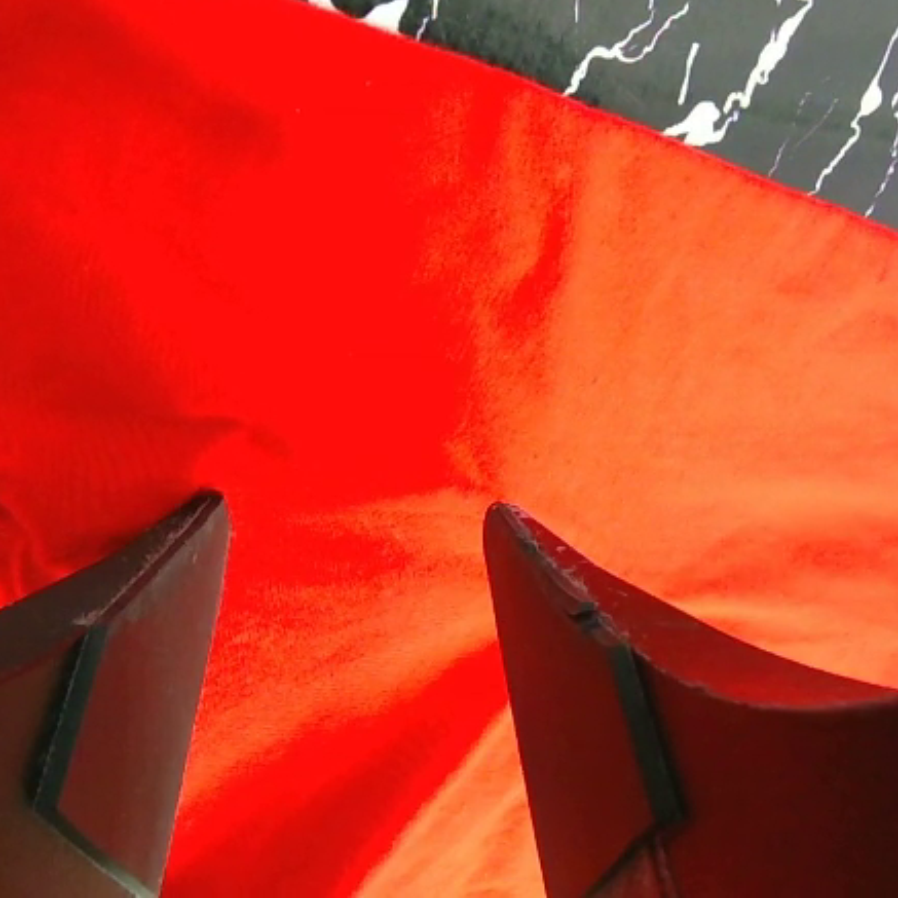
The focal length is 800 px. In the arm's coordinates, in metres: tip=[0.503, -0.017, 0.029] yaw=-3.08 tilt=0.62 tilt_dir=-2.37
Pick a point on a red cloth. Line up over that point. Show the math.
Red cloth: pixel (89, 231)
Where the gripper would land: (322, 486)
Gap right in the picture: about -0.038 m
Gap up in the picture: about 0.056 m
Picture right, in the arm's axes = (cos(yaw), sin(yaw)) = (cos(-3.08), sin(-3.08)) = (-0.998, -0.062)
Picture up, in the arm's axes = (-sin(yaw), cos(yaw)) = (0.062, -0.998)
Move = gap right * picture right + gap up * picture up = -0.038 * (-0.998, -0.062) + 0.056 * (0.062, -0.998) = (0.041, -0.054) m
New position = tip + move = (0.503, -0.017) + (0.041, -0.054) = (0.544, -0.071) m
Length of the move = sqrt(0.041^2 + (-0.054)^2) = 0.068 m
Lined up before moving (within 0.02 m)? 0.068 >= 0.02, so no
